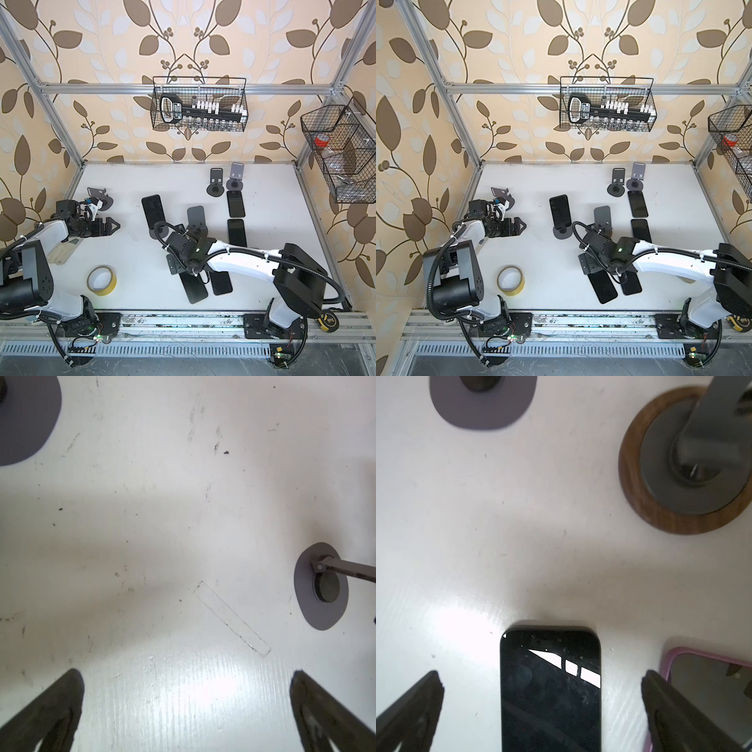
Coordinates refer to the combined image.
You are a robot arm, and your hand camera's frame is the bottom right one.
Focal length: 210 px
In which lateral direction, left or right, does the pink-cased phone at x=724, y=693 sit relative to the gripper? right
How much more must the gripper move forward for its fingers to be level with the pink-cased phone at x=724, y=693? 28 millimeters
